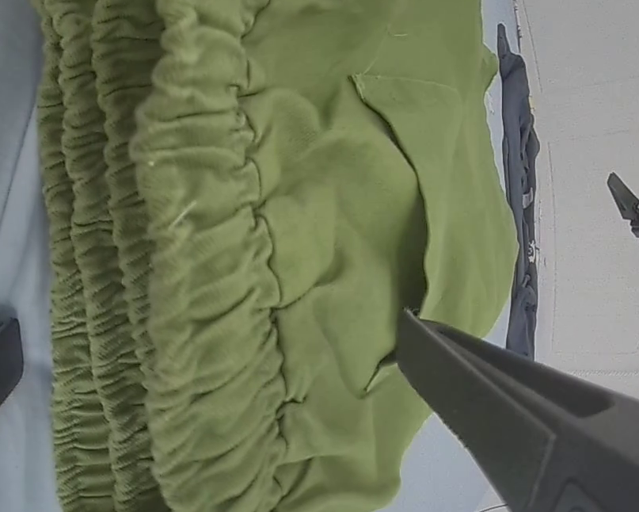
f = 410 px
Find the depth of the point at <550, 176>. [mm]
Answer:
About 1010 mm
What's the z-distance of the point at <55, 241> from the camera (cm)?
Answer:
About 7.4 cm
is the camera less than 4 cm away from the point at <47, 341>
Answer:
Nope
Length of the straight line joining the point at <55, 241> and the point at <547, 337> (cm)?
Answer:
About 112.4 cm
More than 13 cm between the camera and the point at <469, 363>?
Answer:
Nope
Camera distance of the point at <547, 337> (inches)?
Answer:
About 39.4 in
